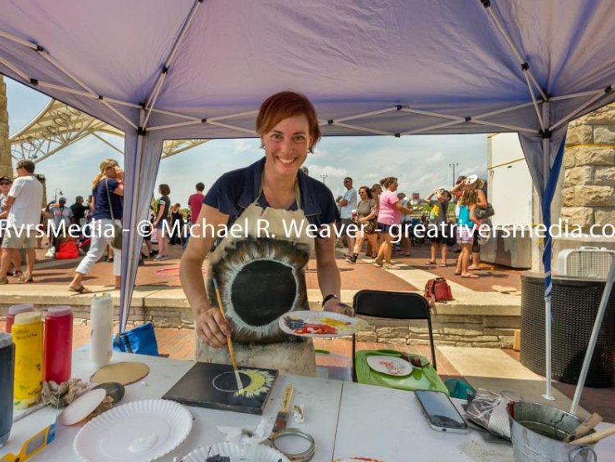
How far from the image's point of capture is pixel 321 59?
2.35 metres

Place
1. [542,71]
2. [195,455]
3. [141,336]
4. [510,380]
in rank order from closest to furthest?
[195,455]
[141,336]
[542,71]
[510,380]

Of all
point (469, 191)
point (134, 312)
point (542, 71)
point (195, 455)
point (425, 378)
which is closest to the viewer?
point (195, 455)

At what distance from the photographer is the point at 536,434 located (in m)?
0.73

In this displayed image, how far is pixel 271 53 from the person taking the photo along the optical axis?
7.54ft

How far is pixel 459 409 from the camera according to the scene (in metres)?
1.16

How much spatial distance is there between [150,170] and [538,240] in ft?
20.1

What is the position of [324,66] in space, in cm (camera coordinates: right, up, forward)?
(12, 123, 243)

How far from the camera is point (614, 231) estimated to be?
17.1 feet

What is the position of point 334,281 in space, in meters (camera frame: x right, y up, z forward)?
(0.14, -0.29, 1.86)

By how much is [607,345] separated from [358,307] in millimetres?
2624

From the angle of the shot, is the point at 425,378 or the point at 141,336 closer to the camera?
the point at 425,378

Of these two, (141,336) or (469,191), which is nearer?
(141,336)

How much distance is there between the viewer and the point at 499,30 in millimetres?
2173

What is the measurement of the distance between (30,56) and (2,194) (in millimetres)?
5591

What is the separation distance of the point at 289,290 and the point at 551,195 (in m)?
2.47

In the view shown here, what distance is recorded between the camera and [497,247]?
317 inches

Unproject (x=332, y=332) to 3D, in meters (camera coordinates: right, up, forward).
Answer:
(0.09, -0.38, 1.23)

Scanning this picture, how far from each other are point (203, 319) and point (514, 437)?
101cm

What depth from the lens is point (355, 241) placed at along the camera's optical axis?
856cm

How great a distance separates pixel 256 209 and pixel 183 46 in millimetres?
1475

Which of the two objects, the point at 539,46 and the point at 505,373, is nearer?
the point at 539,46

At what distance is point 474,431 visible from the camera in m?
1.03
